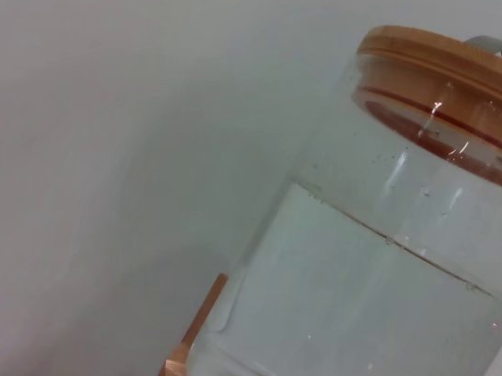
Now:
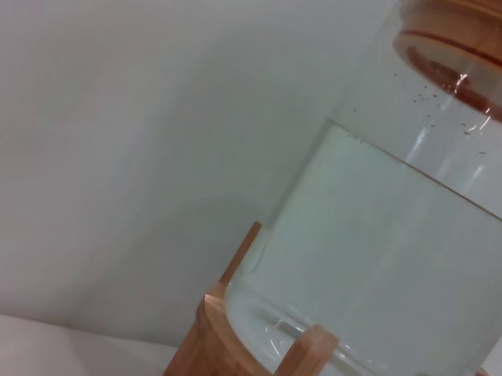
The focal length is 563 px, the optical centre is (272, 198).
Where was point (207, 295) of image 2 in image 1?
[168, 361]
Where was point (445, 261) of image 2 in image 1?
[412, 322]
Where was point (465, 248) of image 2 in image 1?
[431, 309]
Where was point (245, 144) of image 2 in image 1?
[209, 194]
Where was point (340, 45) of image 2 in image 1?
[302, 92]
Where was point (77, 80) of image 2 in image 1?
[30, 137]
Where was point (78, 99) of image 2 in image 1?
[31, 156]
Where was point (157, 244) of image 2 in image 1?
[120, 299]
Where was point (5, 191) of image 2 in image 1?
out of view
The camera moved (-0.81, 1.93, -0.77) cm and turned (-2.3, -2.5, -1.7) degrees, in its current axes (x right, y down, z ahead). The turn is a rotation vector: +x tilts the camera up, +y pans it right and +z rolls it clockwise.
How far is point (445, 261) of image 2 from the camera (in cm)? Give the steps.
Match in image 1: (412, 322)
Lens distortion: small
Without the rotation = (412, 322) rotated by (2.3, 2.5, 1.7) degrees = (434, 304)
Disparity in y = 304 - 261 = 43 px
Pixels from centre = 304 - 198 = 106 px
Depth = (focal length · move down - pixels from centre · move ahead) / disparity = (563 · 1.93 - 106 · (-0.77)) / 43 = (1086.59 - (-81.62)) / 43 = 1168.21 / 43 = 27.2 cm
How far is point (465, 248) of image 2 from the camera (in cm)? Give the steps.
Match in image 1: (431, 309)
Lens distortion: small
Without the rotation = (431, 309) rotated by (2.3, 2.5, 1.7) degrees = (454, 292)
Disparity in y = 292 - 248 = 44 px
Pixels from centre = 292 - 198 = 94 px
Depth = (focal length · move down - pixels from centre · move ahead) / disparity = (563 · 1.93 - 94 · (-0.77)) / 44 = (1086.59 - (-72.38)) / 44 = 1158.97 / 44 = 26.3 cm
